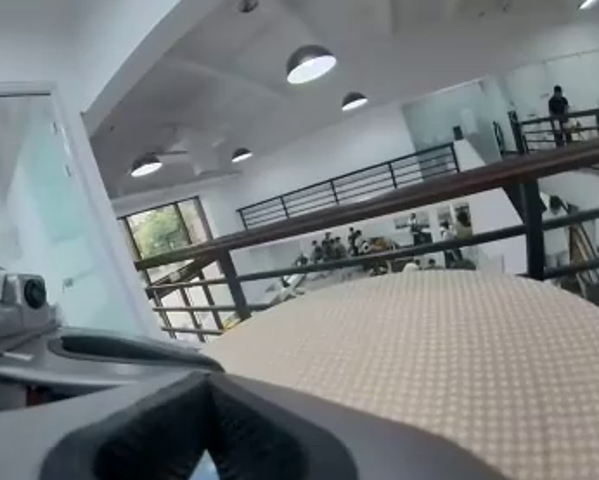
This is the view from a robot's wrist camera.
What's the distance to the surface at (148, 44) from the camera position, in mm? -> 1191 mm
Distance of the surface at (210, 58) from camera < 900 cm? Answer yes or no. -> Yes
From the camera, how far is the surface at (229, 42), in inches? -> 154.1 in
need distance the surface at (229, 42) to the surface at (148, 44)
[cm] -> 356.7 cm
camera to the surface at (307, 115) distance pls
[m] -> 7.471 m
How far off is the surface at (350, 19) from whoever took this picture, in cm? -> 475.7 cm
